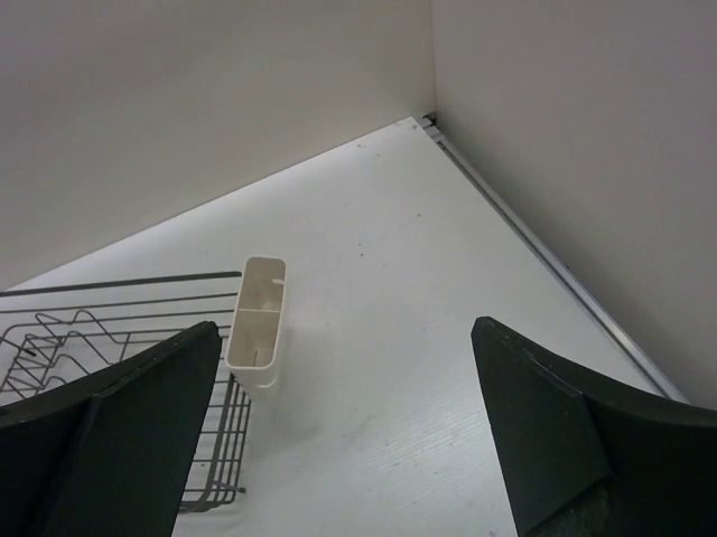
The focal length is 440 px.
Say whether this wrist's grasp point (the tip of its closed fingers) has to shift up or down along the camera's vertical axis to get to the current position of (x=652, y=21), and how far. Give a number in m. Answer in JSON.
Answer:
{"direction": "up", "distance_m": 0.213}

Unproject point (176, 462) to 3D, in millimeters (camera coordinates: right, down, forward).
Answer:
(-48, 50, 115)

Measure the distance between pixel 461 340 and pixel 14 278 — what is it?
2.307 ft

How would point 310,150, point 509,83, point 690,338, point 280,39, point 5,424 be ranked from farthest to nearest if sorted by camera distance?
point 310,150 > point 280,39 > point 509,83 > point 690,338 > point 5,424

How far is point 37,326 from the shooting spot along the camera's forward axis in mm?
647

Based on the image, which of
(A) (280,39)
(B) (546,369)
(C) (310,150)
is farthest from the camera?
(C) (310,150)

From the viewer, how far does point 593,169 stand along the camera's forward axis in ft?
1.551

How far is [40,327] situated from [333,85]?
1.861 ft

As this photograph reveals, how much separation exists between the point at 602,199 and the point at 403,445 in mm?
343

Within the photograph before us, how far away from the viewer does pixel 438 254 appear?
23.77 inches

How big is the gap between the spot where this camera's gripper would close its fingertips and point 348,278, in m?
0.457

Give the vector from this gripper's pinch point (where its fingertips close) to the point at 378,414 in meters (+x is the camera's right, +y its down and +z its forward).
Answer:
(0.025, 0.140, 0.345)

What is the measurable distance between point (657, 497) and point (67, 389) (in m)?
0.105

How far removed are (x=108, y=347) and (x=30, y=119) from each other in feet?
1.012

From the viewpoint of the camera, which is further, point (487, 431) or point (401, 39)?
point (401, 39)

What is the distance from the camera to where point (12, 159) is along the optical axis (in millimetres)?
575

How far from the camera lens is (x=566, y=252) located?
58.5 cm

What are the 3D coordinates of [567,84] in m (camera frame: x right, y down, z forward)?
(0.213, -0.194, 0.453)

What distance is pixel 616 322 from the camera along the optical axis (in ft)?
1.776

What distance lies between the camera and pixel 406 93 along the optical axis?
746mm

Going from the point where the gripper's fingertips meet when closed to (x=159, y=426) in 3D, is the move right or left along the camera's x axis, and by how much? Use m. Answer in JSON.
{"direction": "left", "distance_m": 0.043}

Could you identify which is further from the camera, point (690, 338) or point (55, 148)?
point (55, 148)

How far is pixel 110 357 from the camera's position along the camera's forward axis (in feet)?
1.954

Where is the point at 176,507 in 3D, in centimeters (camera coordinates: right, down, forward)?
(-4.8, 6.2, 11.4)

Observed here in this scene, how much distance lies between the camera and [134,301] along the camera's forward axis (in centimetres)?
64.3

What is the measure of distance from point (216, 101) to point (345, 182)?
22.4 centimetres

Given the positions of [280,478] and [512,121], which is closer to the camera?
[280,478]
